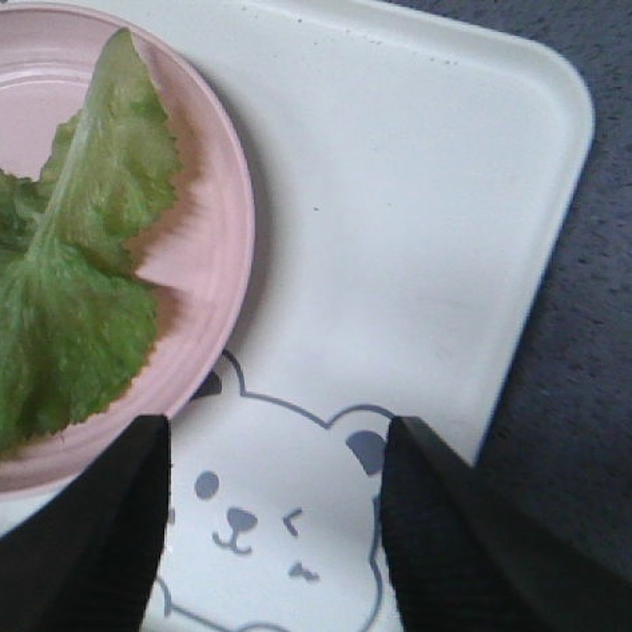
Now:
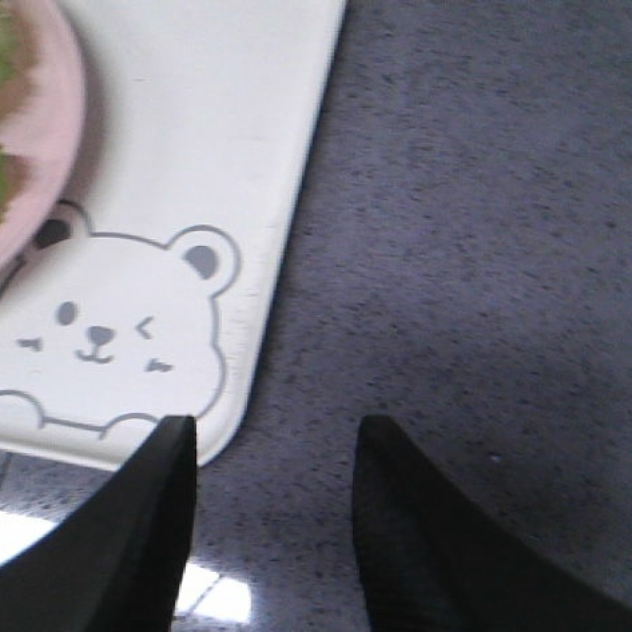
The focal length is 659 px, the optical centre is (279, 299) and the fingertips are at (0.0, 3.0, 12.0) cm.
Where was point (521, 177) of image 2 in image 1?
out of view
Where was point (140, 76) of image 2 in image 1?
[318, 205]
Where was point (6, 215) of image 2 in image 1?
[152, 358]
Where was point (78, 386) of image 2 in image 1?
[210, 576]
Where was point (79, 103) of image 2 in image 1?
[245, 235]
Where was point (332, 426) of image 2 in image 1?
out of view
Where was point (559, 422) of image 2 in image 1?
out of view
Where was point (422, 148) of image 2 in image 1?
out of view
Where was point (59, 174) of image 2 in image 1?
[215, 319]
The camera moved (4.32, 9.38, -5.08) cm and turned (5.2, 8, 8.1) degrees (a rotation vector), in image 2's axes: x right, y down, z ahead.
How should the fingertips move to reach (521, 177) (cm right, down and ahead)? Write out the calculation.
Match in image 1: out of view, so can't triangulate
Depth by eye ≈ 30.7 cm
Right of the camera = (x − centre x) × depth / focal length = (521 − 279) × 30.7 / 659 = 11.3 cm
Down from the camera = (y − centre y) × depth / focal length = (177 − 299) × 30.7 / 659 = -5.7 cm
Offset = (right, down, depth) − fingertips = (11.3, -5.7, 30.7) − (0.0, 3.0, 12.0) = (11.3, -8.7, 18.7) cm
Between the fingers? no
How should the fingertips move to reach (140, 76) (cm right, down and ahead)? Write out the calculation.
Match in image 1: (318, 205)
Lens distortion: small
Corrected for the turn = (318, 205) rotated by (-5.2, -8, -8.1) degrees = (217, 267)
Shift in y = 267 − 76 = 191 px
Pixels from centre = 267 − 299 = -32 px
Depth = (focal length × move down − pixels from centre × move ahead) / shift = (659 × 9.38 − (-32) × (-5.08)) / 191 = (6181.42 − 162.56) / 191 = 6018.86 / 191 = 31.5 cm
Right of the camera = (x − centre x) × depth / focal length = (140 − 279) × 31.5 / 659 = -6.6 cm
Down from the camera = (y − centre y) × depth / focal length = (76 − 299) × 31.5 / 659 = -10.7 cm
Offset = (right, down, depth) − fingertips = (-6.6, -10.7, 31.5) − (0.0, 3.0, 12.0) = (-6.6, -13.7, 19.5) cm
Between the fingers? no
